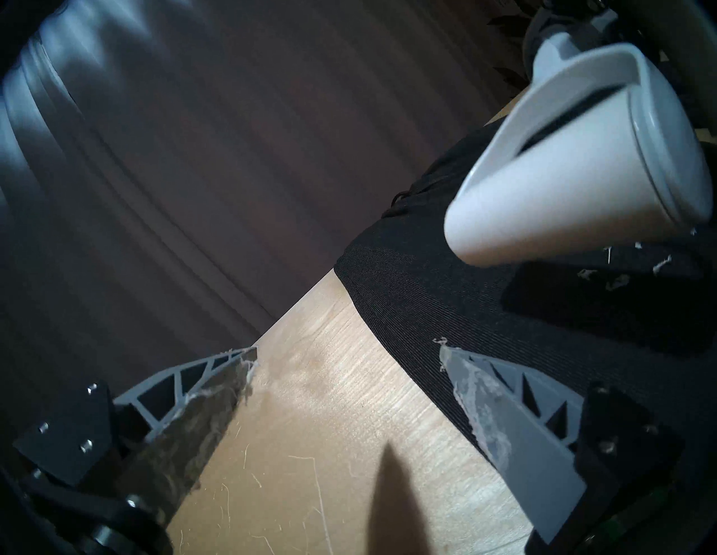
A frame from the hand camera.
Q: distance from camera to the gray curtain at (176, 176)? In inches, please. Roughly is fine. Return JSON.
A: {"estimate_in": 38}
